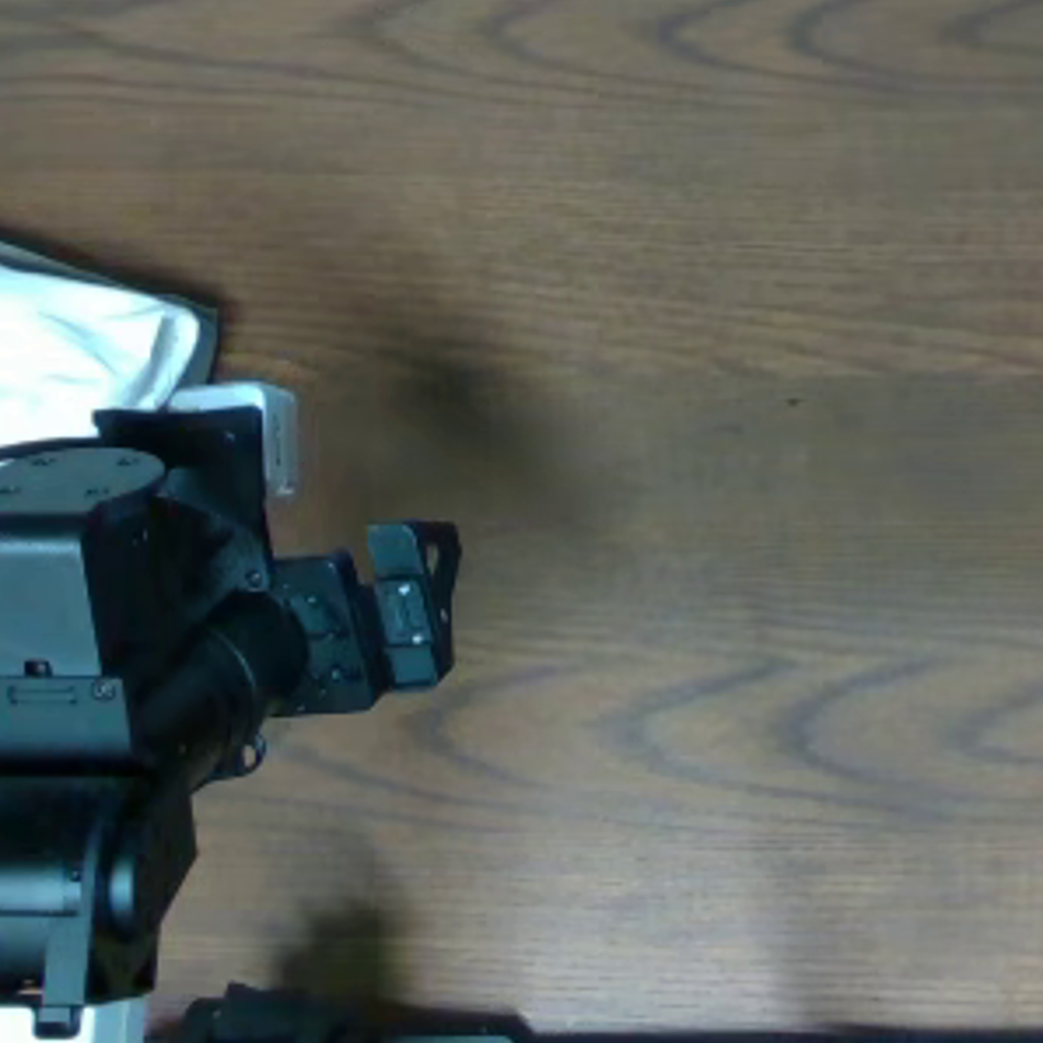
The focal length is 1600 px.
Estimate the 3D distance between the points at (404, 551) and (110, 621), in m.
0.14
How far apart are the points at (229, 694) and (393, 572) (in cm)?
8.4
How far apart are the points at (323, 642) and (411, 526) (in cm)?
5.4
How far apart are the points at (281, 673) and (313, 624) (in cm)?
2.3
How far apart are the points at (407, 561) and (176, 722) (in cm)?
11.4
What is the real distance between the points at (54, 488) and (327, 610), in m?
0.13
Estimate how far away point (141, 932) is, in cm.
46.4
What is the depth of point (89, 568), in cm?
47.9
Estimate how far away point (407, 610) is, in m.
0.61
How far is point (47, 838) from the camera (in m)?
0.45
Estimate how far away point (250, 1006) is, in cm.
71.5
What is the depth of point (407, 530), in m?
0.61
